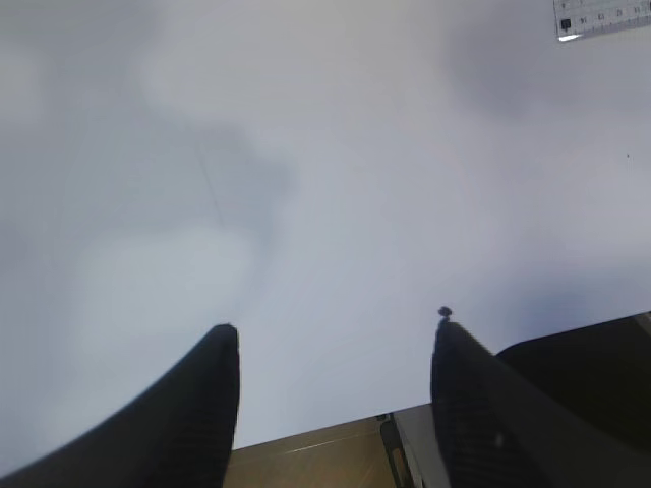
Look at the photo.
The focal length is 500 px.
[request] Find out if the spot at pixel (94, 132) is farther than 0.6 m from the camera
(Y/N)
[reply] N
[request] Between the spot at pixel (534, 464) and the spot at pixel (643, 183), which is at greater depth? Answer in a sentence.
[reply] The spot at pixel (643, 183) is deeper.
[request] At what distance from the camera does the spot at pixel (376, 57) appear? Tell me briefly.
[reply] Around 0.301 m.
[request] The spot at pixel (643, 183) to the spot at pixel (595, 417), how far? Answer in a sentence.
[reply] I get 0.148 m.
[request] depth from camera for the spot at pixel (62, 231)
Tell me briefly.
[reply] Estimated at 0.313 m.
